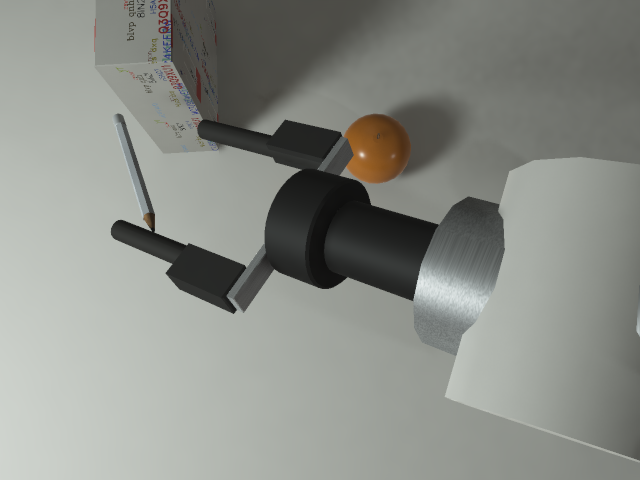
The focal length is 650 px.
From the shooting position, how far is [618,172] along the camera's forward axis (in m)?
0.270

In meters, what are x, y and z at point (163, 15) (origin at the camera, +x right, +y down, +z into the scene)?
(-0.121, -0.174, 0.507)

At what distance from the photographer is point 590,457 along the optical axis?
63.5 cm

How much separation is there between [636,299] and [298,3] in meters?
0.579

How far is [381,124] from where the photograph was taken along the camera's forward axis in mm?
639

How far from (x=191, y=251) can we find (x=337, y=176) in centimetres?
10.1

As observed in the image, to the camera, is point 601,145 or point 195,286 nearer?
point 195,286

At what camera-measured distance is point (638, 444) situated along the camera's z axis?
247mm

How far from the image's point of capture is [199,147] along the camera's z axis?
69.0 cm

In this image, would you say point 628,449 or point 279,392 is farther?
point 279,392

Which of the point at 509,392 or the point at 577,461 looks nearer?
the point at 509,392

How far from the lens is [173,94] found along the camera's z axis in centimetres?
55.7

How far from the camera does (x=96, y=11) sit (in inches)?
20.02

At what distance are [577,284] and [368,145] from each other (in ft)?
1.282

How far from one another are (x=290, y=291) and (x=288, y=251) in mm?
311

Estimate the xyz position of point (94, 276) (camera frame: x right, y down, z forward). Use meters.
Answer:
(-0.235, 0.038, 0.680)

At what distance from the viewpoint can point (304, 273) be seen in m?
0.368

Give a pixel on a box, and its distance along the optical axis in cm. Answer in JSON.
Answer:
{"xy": [161, 66], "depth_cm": 50.6}
